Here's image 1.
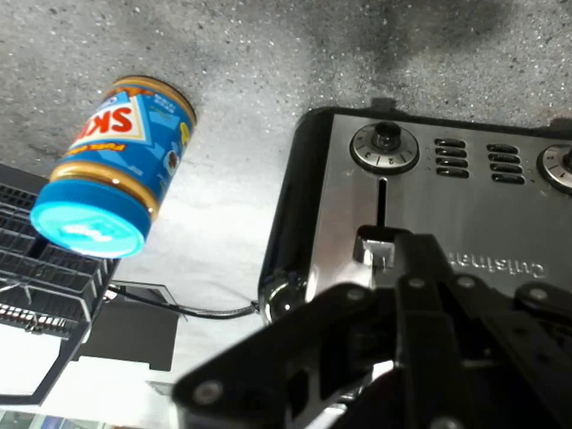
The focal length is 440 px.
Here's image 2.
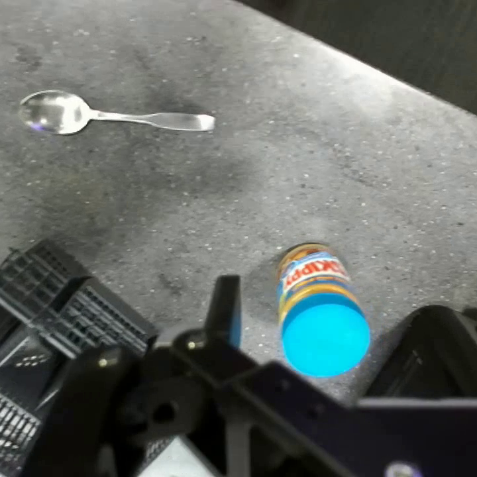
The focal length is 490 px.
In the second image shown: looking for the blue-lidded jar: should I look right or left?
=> right
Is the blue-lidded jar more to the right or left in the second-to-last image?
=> left
